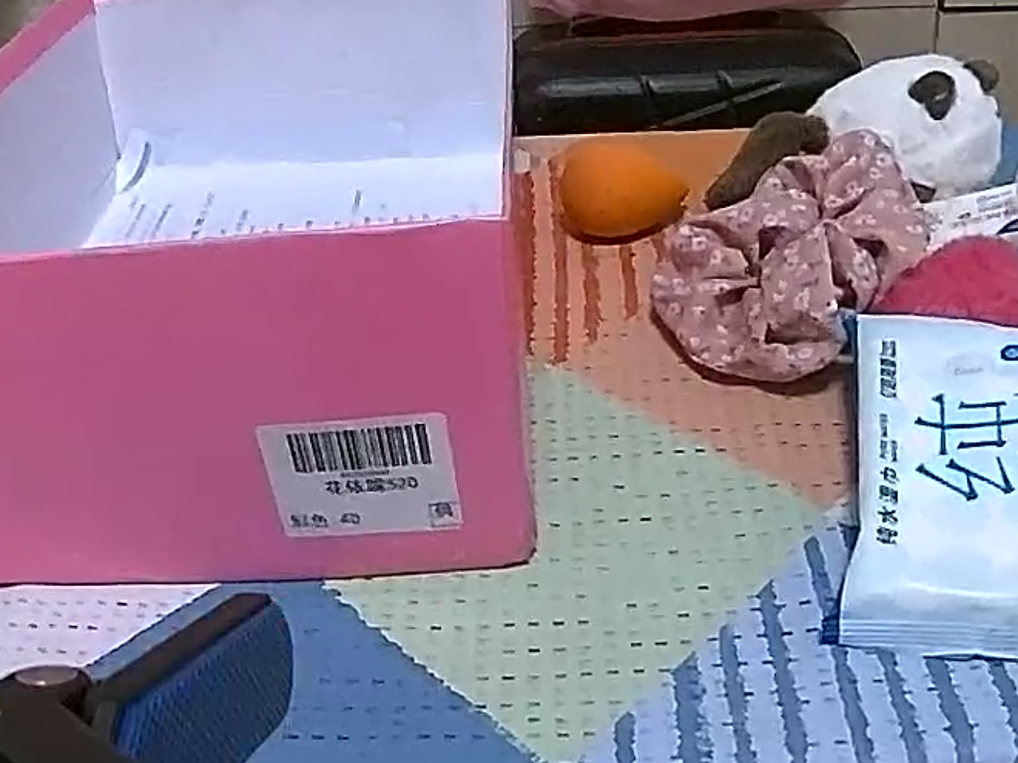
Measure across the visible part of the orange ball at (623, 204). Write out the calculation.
Actual size: about 4.3 cm
Endpoints: (623, 141), (623, 239)
Size in the image = 239 - 141 = 98 px
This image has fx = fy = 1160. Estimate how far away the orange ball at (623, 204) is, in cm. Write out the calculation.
Depth = focal length * actual size / size in the image = 1160 * 4.3 / 98 = 50.9 cm
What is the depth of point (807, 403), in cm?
39.7
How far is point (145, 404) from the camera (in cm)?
28.3
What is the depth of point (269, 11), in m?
0.506
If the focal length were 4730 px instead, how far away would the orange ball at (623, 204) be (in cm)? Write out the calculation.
Depth = focal length * actual size / size in the image = 4730 * 4.3 / 98 = 207.5 cm
